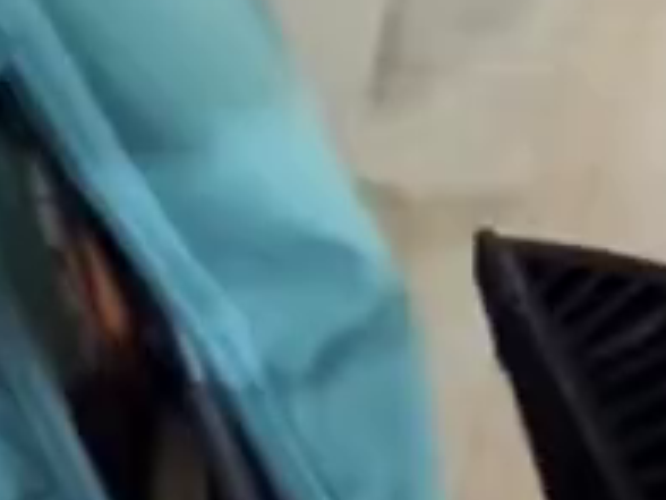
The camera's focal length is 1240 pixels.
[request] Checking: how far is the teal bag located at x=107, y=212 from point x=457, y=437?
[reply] The 3D distance between the teal bag located at x=107, y=212 and point x=457, y=437 comes to 0.167 meters.
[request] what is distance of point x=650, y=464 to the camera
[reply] Measured from the camera, point x=650, y=464 is 0.141 meters away.
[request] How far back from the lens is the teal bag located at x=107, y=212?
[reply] From the lens, the teal bag located at x=107, y=212 is about 0.188 meters away.
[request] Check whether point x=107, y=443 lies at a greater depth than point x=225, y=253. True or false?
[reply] true
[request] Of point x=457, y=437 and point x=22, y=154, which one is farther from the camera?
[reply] Given point x=22, y=154 and point x=457, y=437, the farther one from the lens is point x=457, y=437.
